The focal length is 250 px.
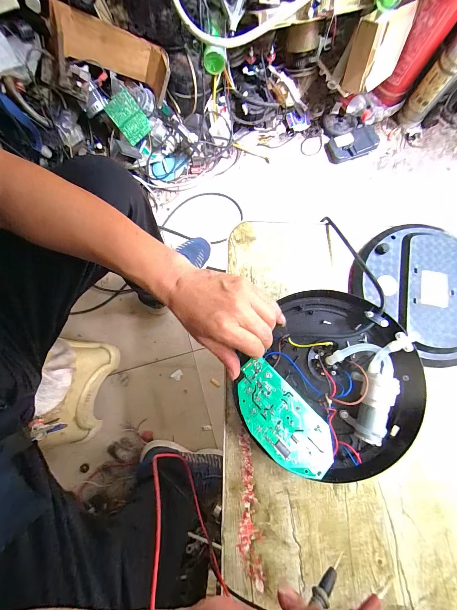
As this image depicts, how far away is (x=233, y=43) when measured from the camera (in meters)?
0.702

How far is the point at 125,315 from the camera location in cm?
83.1

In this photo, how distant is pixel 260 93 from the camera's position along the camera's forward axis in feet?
2.889

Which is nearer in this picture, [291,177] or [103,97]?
[103,97]

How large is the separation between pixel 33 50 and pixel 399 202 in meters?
1.279

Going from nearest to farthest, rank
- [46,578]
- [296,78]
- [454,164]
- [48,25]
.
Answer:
[46,578] < [48,25] < [296,78] < [454,164]

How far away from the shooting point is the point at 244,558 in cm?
30.2

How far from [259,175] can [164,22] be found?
0.504 metres

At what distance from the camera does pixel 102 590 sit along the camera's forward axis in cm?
29.1

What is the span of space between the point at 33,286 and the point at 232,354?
0.350 meters

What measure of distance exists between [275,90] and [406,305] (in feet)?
3.030

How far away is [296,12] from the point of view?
0.703 m

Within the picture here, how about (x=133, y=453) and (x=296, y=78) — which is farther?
(x=296, y=78)

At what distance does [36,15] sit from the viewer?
63.5cm

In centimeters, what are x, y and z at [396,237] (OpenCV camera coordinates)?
(25.9, -10.4, 38.0)

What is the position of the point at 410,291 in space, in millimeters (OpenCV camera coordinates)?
(264, -20, 358)

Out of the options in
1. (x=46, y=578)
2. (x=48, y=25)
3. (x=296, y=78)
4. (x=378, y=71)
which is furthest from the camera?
(x=296, y=78)

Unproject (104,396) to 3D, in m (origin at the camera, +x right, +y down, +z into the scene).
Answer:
(-0.393, 0.291, 0.783)

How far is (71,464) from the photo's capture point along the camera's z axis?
0.747 meters

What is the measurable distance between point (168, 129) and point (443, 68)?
35.76 inches

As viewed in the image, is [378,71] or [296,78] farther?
[296,78]

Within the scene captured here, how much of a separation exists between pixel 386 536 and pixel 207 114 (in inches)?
45.83

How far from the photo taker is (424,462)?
1.094 ft
